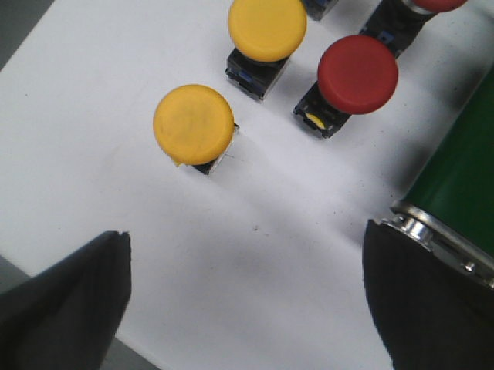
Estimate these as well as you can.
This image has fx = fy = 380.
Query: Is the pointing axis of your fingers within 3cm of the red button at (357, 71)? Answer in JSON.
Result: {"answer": false}
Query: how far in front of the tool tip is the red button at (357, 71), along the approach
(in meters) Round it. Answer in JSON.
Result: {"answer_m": 0.09}
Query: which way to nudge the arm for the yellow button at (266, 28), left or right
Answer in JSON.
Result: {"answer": "right"}
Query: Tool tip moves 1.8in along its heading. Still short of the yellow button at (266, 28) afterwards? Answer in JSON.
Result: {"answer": true}
